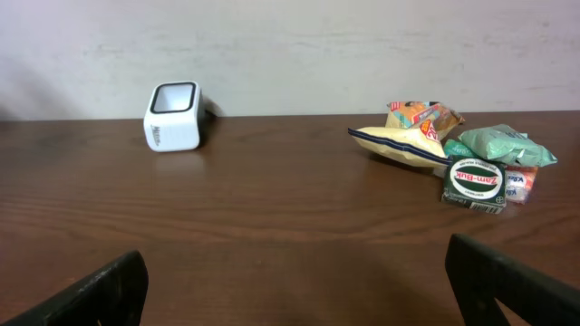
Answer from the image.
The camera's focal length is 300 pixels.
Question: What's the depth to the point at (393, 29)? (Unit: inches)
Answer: That's 20.0 inches.

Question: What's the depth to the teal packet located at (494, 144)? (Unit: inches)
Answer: That's 13.2 inches.

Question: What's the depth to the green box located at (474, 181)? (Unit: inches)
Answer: That's 13.5 inches.

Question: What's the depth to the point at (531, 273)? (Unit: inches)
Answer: That's 2.5 inches.

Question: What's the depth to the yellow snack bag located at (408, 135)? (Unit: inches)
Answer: That's 14.8 inches.

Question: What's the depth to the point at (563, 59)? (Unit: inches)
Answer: That's 20.4 inches.

